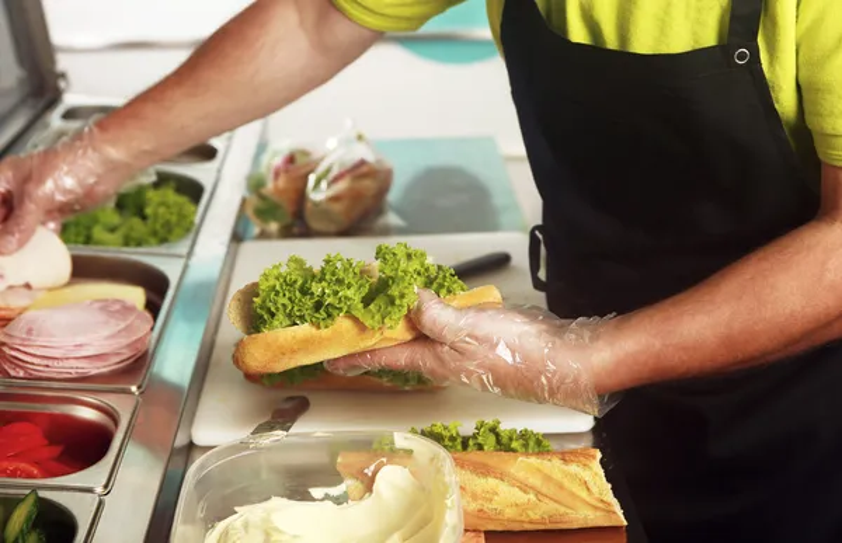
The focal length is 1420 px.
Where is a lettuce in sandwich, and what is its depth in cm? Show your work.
Position in the image: (348, 296)
Edges: (256, 316), (458, 279)
Apparent size = sqrt((458 - 256)^2 + (316 - 279)^2) = 205 px
Actual size ≈ 15.3 cm
Distance from the camera = focal length * actual size / apparent size = 1420 * 15.3 / 205 = 106.0 cm
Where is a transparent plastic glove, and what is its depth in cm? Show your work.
Position in the image: (497, 352)
Edges: (326, 364), (595, 361)
Apparent size = sqrt((595 - 326)^2 + (364 - 361)^2) = 269 px
Actual size ≈ 19.5 cm
Distance from the camera = focal length * actual size / apparent size = 1420 * 19.5 / 269 = 102.9 cm
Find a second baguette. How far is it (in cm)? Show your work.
Position in the image: (330, 338)
Edges: (235, 355), (501, 302)
Apparent size = sqrt((501 - 235)^2 + (355 - 302)^2) = 271 px
Actual size ≈ 20.3 cm
Distance from the camera = focal length * actual size / apparent size = 1420 * 20.3 / 271 = 106.4 cm
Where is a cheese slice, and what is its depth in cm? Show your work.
Position in the image: (91, 295)
Edges: (30, 306), (145, 291)
Apparent size = sqrt((145 - 30)^2 + (306 - 291)^2) = 116 px
Actual size ≈ 10.2 cm
Distance from the camera = focal length * actual size / apparent size = 1420 * 10.2 / 116 = 124.9 cm
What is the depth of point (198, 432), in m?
1.113
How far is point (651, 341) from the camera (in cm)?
100.9
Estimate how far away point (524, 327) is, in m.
1.036
